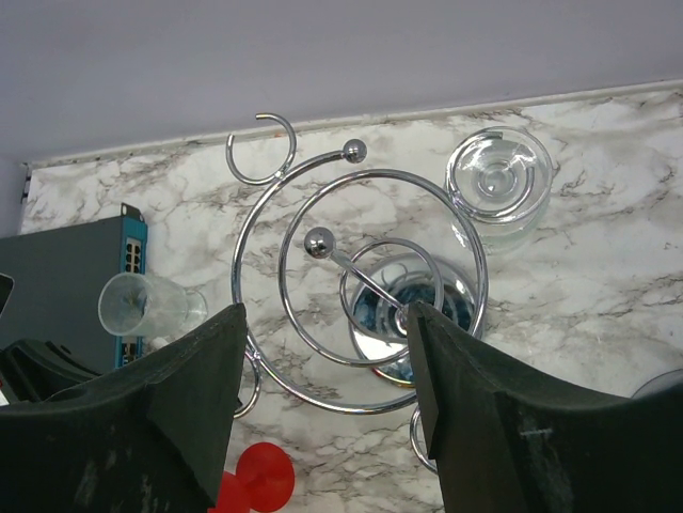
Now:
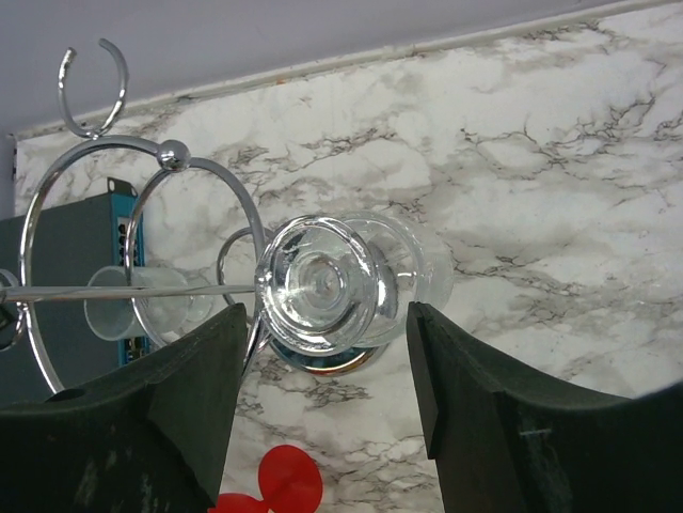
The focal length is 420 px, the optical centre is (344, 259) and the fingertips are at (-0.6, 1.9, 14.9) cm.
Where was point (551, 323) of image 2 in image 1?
[488, 332]
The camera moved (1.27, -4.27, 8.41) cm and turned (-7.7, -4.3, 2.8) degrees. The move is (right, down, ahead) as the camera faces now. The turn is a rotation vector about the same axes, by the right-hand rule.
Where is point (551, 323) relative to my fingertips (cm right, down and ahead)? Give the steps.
Same point in image 1: (488, 332)
Lens distortion: small
Without the rotation = (488, 332) rotated by (7.7, 4.3, -2.8) degrees = (524, 268)
Disparity in y = 268 - 323 = -55 px
Pixels from centre = 268 - 259 = 9 px
Depth = (focal length · move down - pixels from centre · move ahead) / disparity = (420 · (-4.27) - 9 · 8.41) / (-55) = (-1793.4 - 75.69) / (-55) = -1869.09 / (-55) = 34.0 cm
Right of the camera = (x - centre x) · depth / focal length = (551 - 344) · 34.0 / 420 = 16.8 cm
Down from the camera = (y - centre y) · depth / focal length = (323 - 259) · 34.0 / 420 = 5.2 cm
Offset = (right, down, depth) - fingertips = (16.8, 5.2, 34.0) - (-0.6, 1.9, 14.9) = (17.4, 3.3, 19.1) cm
Between the fingers? no
